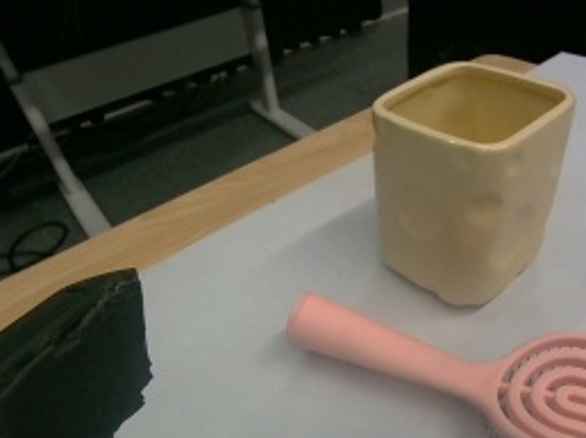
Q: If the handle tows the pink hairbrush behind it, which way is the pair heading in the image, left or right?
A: Left
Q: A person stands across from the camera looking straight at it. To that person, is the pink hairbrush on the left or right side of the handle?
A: Left
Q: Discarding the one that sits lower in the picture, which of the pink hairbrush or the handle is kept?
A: The handle
